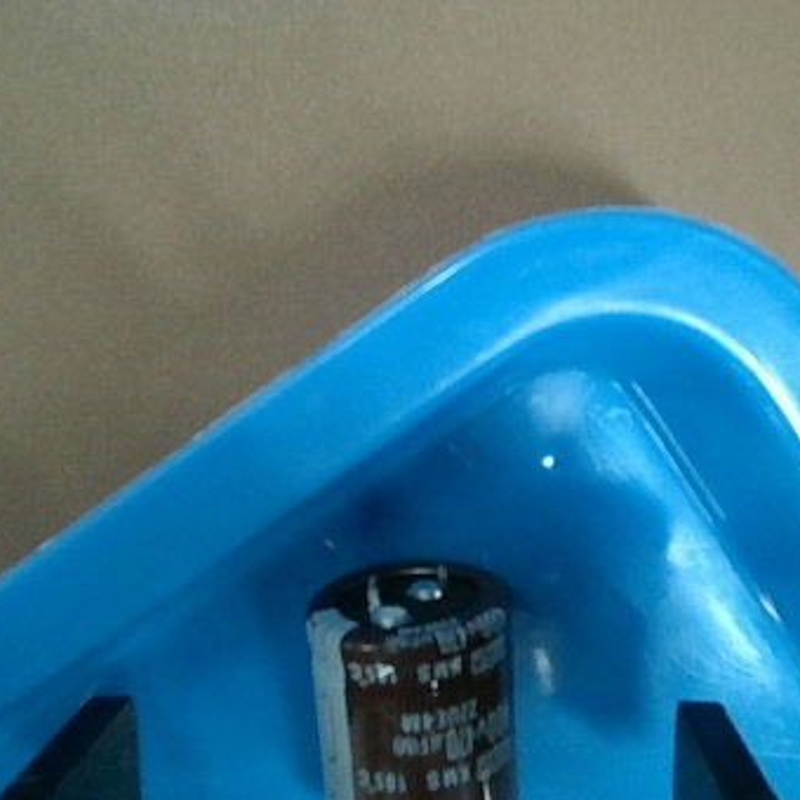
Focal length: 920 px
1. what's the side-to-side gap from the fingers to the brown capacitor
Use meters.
0.005 m right
